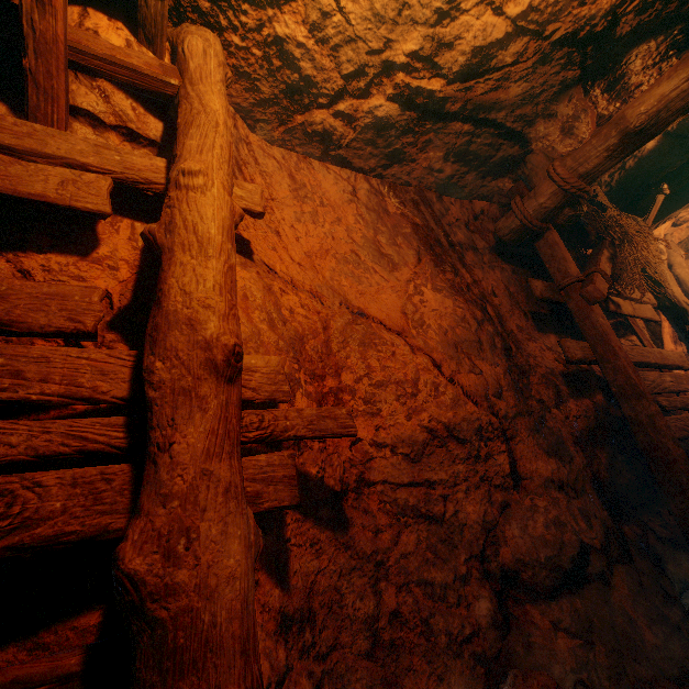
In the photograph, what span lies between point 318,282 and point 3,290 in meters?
1.98

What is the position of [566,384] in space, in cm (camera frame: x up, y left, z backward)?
(-41, -232, -369)

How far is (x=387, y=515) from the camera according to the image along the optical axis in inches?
91.6

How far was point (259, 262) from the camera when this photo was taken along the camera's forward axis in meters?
2.62

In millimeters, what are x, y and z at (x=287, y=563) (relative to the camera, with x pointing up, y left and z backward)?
(-1070, 280, -1731)

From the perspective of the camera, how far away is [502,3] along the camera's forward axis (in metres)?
2.58

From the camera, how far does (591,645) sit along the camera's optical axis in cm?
227

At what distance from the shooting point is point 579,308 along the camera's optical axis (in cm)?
359

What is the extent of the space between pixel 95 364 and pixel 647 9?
4539 millimetres

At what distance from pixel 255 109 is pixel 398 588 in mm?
3827

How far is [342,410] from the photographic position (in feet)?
6.25

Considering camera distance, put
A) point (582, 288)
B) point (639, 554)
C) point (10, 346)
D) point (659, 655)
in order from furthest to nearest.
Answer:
1. point (582, 288)
2. point (639, 554)
3. point (659, 655)
4. point (10, 346)

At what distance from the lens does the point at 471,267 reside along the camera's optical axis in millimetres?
4035

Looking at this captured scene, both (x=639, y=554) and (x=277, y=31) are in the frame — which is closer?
(x=277, y=31)

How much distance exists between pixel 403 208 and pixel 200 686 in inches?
159

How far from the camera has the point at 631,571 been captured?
9.08 ft

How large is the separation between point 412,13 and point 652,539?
5139 mm

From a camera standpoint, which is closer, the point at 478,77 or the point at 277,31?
the point at 277,31

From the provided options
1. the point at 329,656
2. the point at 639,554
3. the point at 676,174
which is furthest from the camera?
the point at 676,174

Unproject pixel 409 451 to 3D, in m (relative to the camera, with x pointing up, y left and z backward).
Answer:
(-0.77, -0.47, -2.55)

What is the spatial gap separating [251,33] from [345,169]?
1.47 meters

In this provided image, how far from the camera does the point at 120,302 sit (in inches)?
74.6

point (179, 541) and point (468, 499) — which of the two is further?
point (468, 499)
